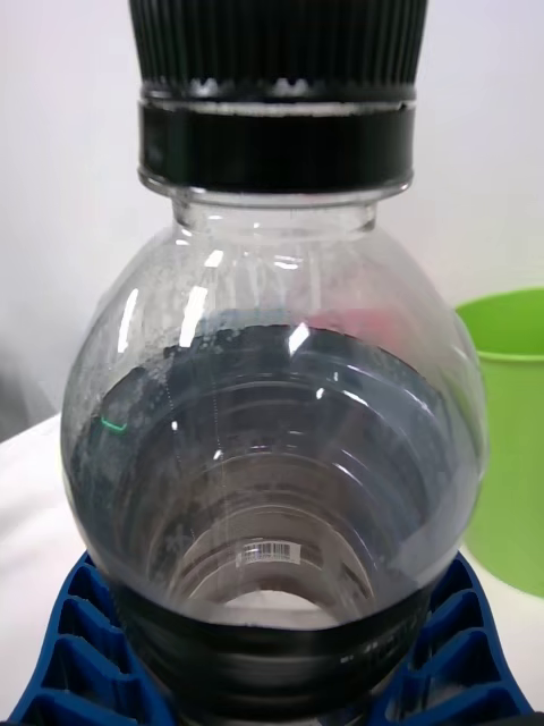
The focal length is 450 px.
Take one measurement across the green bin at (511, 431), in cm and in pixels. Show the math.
True size: about 25.5 cm
Edges: (500, 294), (500, 579)
Size in pixels = 579 - 294 = 285 px
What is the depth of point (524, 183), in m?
0.400
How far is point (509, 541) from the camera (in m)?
0.368
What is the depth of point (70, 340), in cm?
116.7
